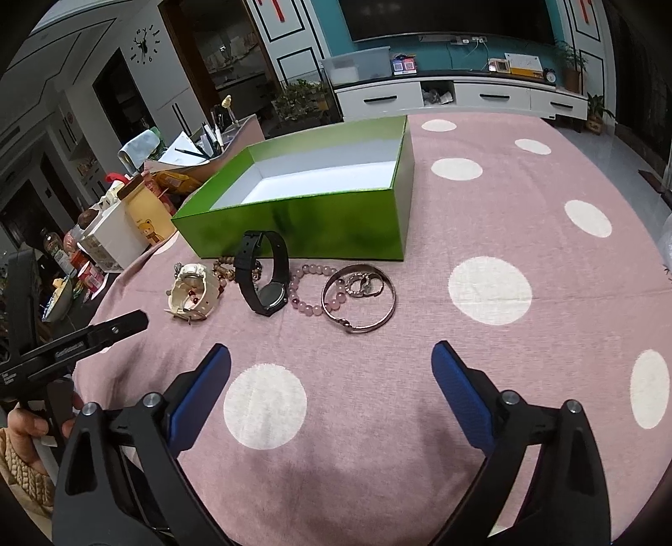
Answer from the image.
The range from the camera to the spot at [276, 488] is 12.4 centimeters.
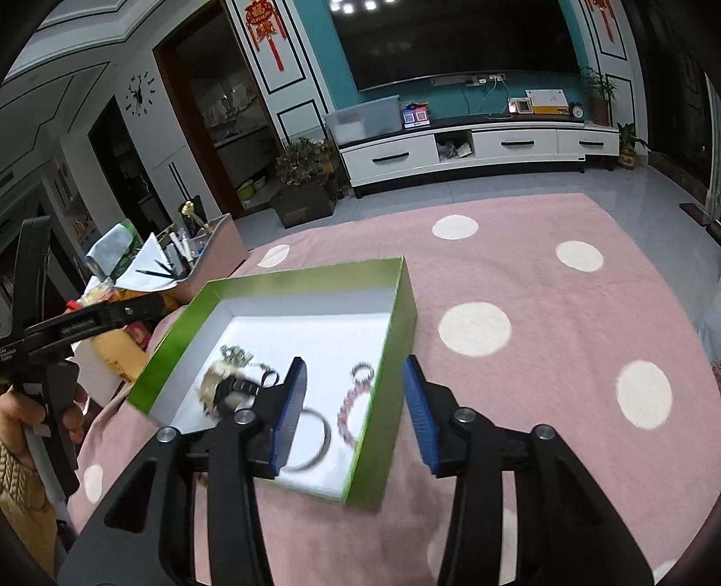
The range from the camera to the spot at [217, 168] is 233.6 centimeters.
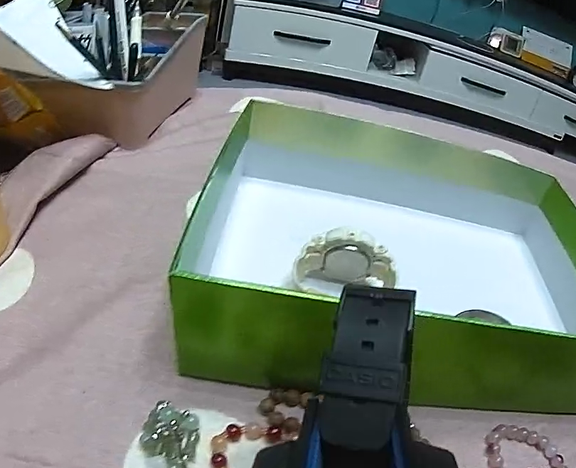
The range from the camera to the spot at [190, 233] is 20.4 centimeters.
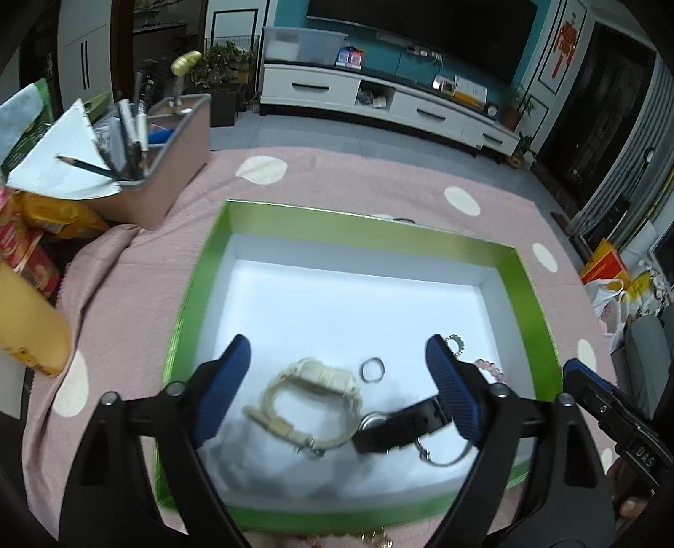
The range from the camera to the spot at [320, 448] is 14.3 centimeters.
